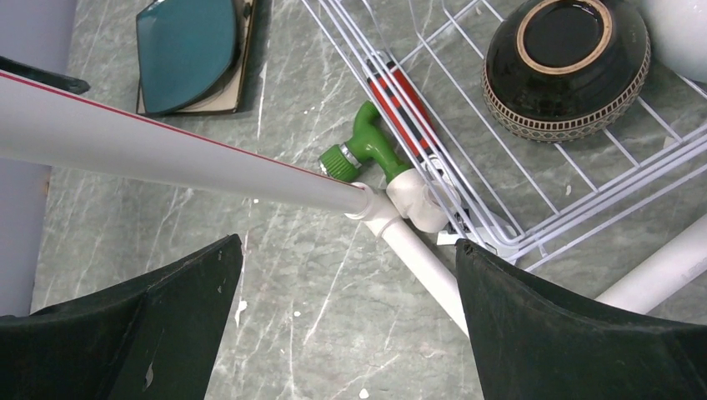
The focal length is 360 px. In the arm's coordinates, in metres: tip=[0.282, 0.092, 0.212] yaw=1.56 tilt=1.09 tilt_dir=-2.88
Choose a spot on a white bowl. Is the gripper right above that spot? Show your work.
White bowl: pixel (676, 17)
Spot straight below the gripper: (458, 248)
Gap right in the image ≈ 0.153 m
Gap up in the image ≈ 0.138 m
Image right, in the arm's axes = (cos(yaw), sin(yaw)) = (cos(1.56), sin(1.56)) = (0.011, 1.000)
Image up, in the arm's axes = (-sin(yaw), cos(yaw)) = (-1.000, 0.011)
Move = gap right × image right + gap up × image up = 0.153 × (0.011, 1.000) + 0.138 × (-1.000, 0.011) = (-0.136, 0.155) m
New position = tip + move = (0.282, 0.092) + (-0.136, 0.155) = (0.146, 0.247) m
Length of the move = √((-0.136)² + 0.155²) = 0.206 m
Lined up (within 0.02 m)? 0.206 ≥ 0.02, so no
